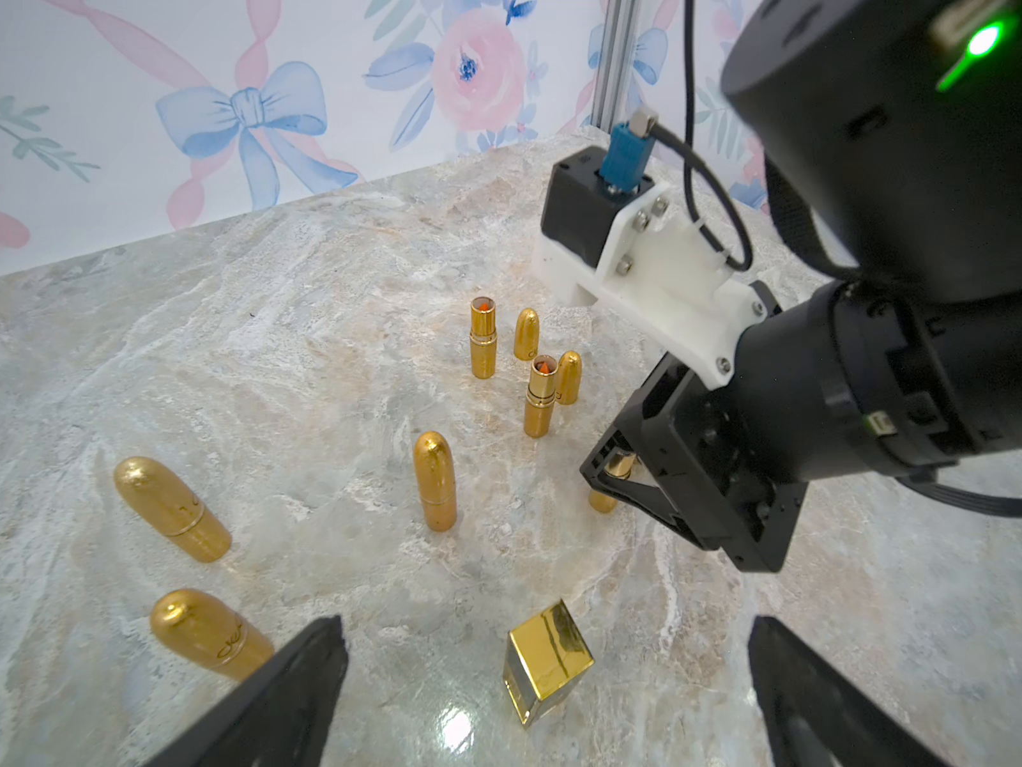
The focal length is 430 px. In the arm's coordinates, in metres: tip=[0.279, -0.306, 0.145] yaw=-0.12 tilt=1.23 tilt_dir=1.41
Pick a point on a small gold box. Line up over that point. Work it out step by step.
Small gold box: pixel (550, 659)
Where the gripper would land: (526, 712)
Gap right in the image ≈ 0.007 m
Gap up in the image ≈ 0.010 m
Image right, in the arm's axes = (cos(yaw), sin(yaw)) = (cos(-0.12), sin(-0.12)) = (0.993, -0.120)
Image up, in the arm's axes = (-sin(yaw), cos(yaw)) = (0.120, 0.993)
Move = gap right × image right + gap up × image up = 0.007 × (0.993, -0.120) + 0.010 × (0.120, 0.993) = (0.008, 0.009) m
New position = tip + move = (0.279, -0.306) + (0.008, 0.009) = (0.287, -0.297) m
Length of the move = √(0.008² + 0.009²) = 0.012 m
Lined up before the move (within 0.02 m)? 0.012 < 0.02, so yes
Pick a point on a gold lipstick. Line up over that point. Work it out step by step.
Gold lipstick: pixel (149, 486)
Where the gripper would land: (526, 712)
Gap right in the image ≈ -0.162 m
Gap up in the image ≈ 0.069 m
Image right, in the arm's axes = (cos(yaw), sin(yaw)) = (cos(-0.12), sin(-0.12)) = (0.993, -0.120)
Image up, in the arm's axes = (-sin(yaw), cos(yaw)) = (0.120, 0.993)
Move = gap right × image right + gap up × image up = -0.162 × (0.993, -0.120) + 0.069 × (0.120, 0.993) = (-0.153, 0.088) m
New position = tip + move = (0.279, -0.306) + (-0.153, 0.088) = (0.126, -0.218) m
Length of the move = √((-0.153)² + 0.088²) = 0.177 m
Lined up before the move (within 0.02 m)? 0.177 ≥ 0.02, so no
